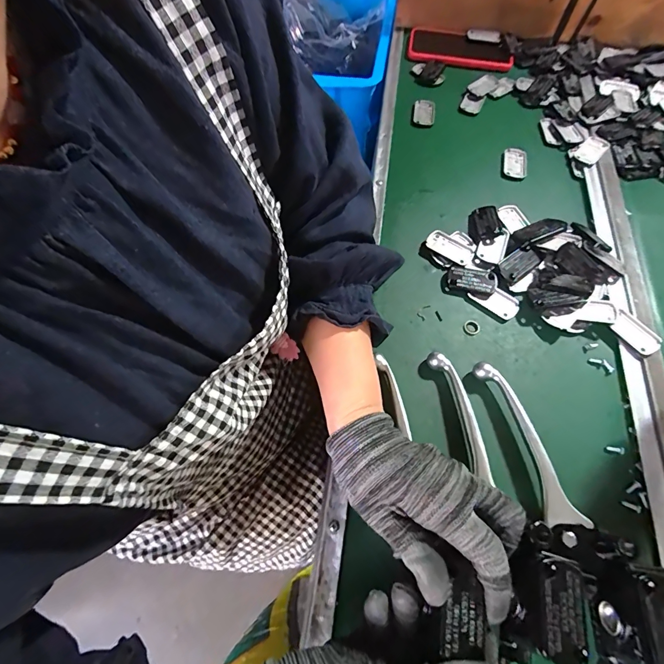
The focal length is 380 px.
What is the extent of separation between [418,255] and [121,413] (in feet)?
1.117

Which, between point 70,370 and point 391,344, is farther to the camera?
point 391,344

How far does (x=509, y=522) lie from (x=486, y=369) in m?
0.149

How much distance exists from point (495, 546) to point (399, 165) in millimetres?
437

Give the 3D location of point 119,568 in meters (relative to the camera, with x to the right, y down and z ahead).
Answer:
(-0.443, 0.494, 0.799)

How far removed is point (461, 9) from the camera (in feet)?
1.968

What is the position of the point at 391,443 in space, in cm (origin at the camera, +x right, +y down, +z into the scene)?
(4.2, 7.9, 27.2)

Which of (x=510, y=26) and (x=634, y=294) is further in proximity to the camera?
(x=510, y=26)

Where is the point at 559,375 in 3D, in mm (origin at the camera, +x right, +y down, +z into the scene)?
(222, 42, 373)

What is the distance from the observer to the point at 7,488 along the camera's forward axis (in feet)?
0.495

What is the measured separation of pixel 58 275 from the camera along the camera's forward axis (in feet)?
0.505

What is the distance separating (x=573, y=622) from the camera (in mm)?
222

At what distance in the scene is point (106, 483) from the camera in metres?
0.188

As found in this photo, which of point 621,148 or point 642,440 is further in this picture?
point 621,148

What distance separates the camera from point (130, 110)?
0.557ft

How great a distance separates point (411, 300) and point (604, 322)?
0.628ft

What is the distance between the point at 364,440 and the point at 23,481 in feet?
0.620

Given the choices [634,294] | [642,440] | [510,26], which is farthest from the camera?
[510,26]

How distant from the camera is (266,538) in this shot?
1.400ft

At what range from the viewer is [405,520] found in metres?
0.245

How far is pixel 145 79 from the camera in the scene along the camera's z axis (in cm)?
16.8

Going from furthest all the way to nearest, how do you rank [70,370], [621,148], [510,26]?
1. [510,26]
2. [621,148]
3. [70,370]

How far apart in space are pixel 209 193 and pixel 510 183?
1.376 feet
